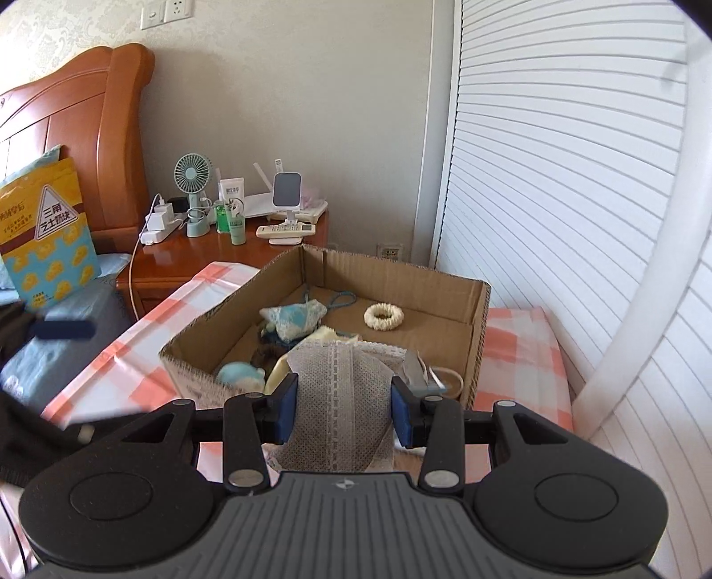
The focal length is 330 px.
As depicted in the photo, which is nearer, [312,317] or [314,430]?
[314,430]

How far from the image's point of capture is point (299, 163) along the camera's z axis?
0.897 metres

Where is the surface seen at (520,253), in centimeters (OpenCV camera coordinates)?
(30.6, -9.1, 51.5)

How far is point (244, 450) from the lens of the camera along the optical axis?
66mm

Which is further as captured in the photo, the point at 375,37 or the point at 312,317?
the point at 375,37

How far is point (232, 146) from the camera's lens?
33.53 inches

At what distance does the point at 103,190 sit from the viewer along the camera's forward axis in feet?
2.256

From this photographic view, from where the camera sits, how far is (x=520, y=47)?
1.279 feet

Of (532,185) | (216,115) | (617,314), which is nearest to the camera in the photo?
(617,314)

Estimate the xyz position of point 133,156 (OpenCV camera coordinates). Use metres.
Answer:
(-0.561, -0.395, 0.688)

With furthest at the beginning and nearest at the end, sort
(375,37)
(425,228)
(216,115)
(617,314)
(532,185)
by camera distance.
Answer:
(425,228) → (216,115) → (375,37) → (532,185) → (617,314)

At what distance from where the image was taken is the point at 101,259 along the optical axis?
0.738 m

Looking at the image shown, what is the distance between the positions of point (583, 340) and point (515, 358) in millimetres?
105

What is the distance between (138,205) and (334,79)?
0.636 metres

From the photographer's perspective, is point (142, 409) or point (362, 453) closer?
point (362, 453)

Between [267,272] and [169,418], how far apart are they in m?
0.323

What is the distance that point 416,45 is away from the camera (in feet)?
2.282

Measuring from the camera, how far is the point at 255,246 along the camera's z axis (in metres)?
0.728

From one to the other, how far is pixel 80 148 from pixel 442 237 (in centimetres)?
111.0

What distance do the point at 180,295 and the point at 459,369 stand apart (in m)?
0.409

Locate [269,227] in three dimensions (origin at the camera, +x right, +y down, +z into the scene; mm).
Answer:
(-174, -181, 747)

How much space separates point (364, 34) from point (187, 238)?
28.90 inches

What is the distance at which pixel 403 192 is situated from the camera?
0.958 meters
